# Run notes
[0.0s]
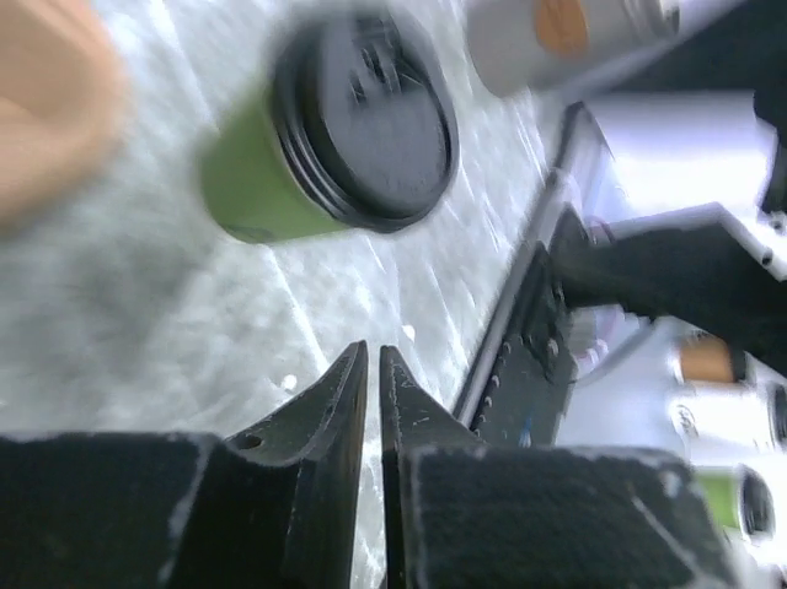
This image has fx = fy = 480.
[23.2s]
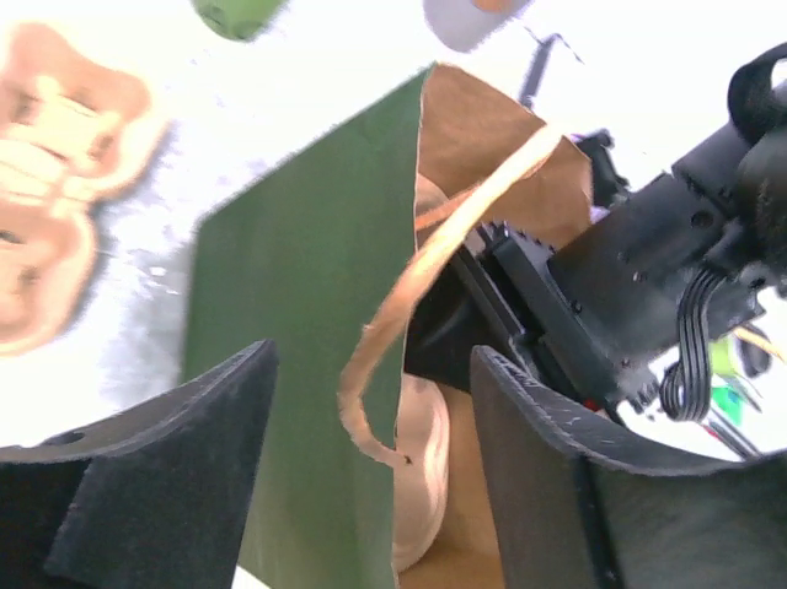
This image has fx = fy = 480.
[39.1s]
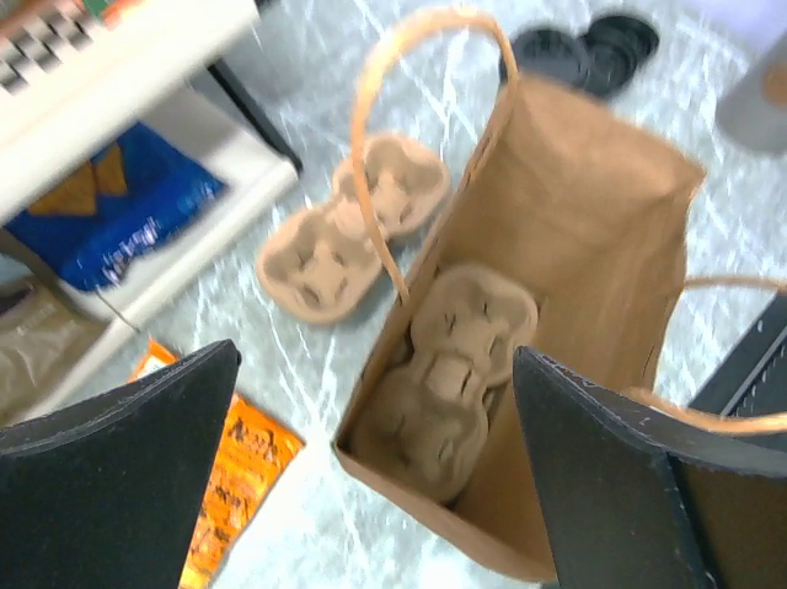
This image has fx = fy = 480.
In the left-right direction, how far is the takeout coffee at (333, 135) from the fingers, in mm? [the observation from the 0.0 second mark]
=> left by 14 millimetres
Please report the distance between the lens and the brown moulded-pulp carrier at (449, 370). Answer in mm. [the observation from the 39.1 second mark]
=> approx. 428 millimetres
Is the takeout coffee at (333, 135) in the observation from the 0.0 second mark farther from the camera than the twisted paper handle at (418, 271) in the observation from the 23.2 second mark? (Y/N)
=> Y
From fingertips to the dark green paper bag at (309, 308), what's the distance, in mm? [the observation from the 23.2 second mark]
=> approx. 64 millimetres
